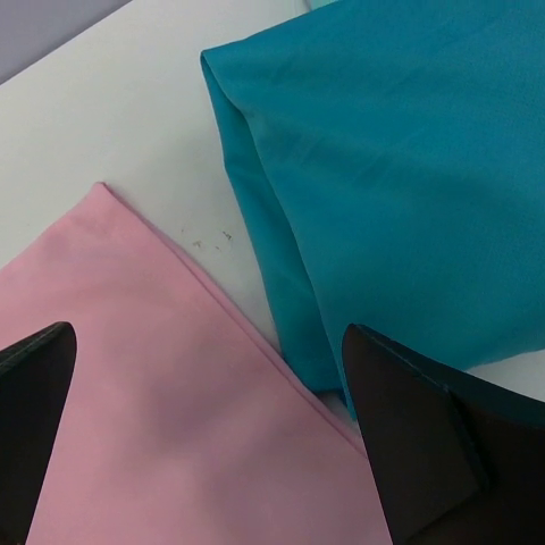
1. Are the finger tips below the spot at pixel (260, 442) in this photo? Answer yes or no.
No.
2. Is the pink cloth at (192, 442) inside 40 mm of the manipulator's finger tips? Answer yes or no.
No.
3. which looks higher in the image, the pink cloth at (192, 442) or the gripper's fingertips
The gripper's fingertips.
